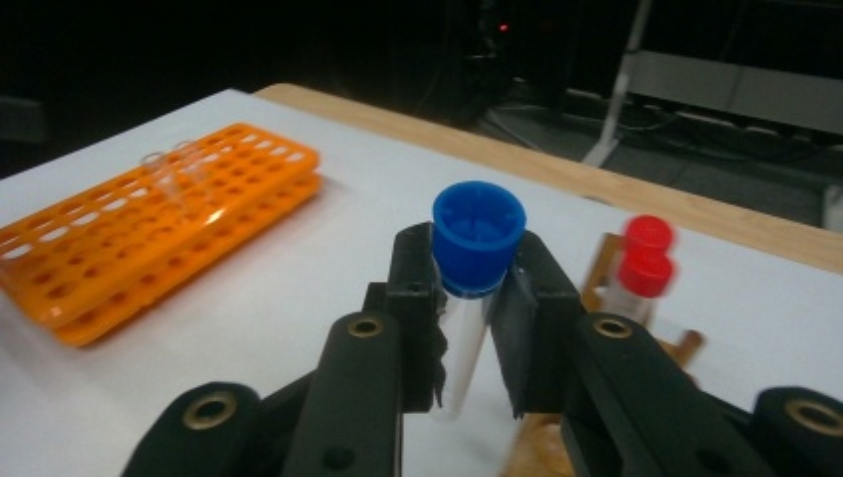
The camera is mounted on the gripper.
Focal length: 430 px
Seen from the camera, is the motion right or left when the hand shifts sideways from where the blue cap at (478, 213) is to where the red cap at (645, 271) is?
Right
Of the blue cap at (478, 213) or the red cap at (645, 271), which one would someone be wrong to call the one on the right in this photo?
The blue cap
